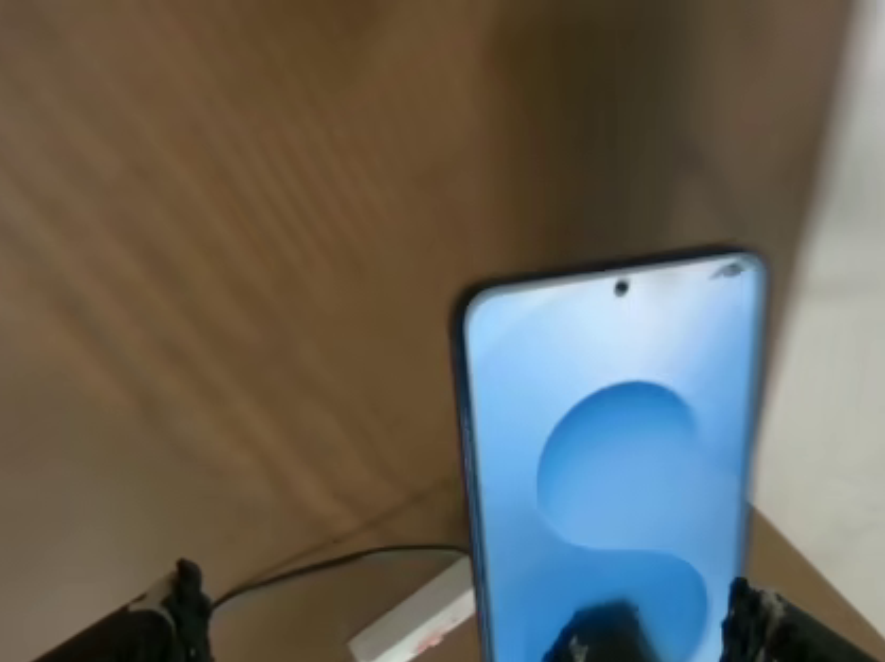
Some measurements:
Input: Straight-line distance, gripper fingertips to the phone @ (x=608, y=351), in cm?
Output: 8 cm
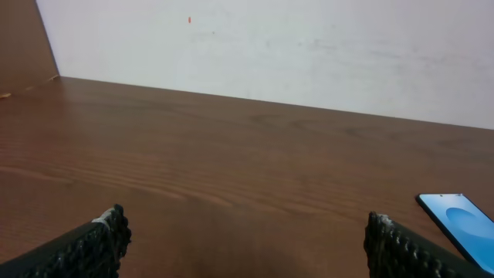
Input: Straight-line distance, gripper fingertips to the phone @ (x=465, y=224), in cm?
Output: 36 cm
